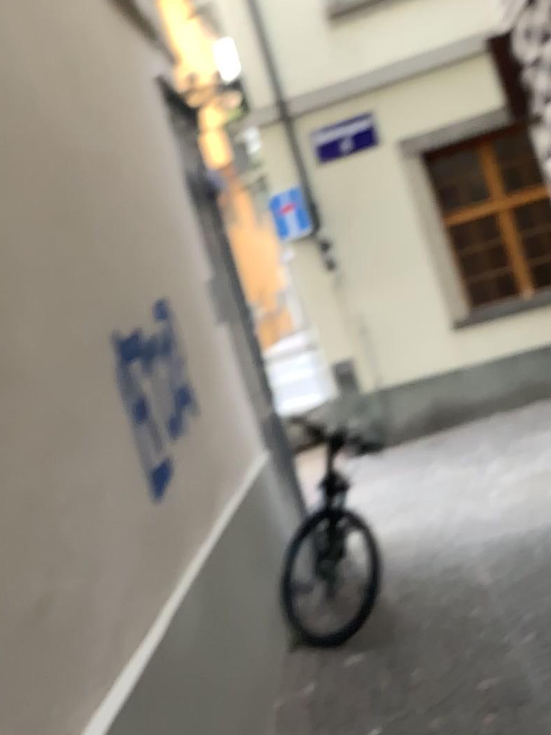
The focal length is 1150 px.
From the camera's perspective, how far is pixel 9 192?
316 cm

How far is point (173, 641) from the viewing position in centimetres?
352

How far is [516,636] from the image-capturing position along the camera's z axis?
16.2 ft

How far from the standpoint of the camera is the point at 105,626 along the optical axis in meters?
2.98

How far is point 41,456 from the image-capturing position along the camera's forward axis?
9.21 ft

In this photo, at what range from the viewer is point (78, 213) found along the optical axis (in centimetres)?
400

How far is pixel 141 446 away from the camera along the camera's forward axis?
13.6 feet

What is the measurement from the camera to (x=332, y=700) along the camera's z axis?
4768mm

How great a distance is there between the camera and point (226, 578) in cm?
481
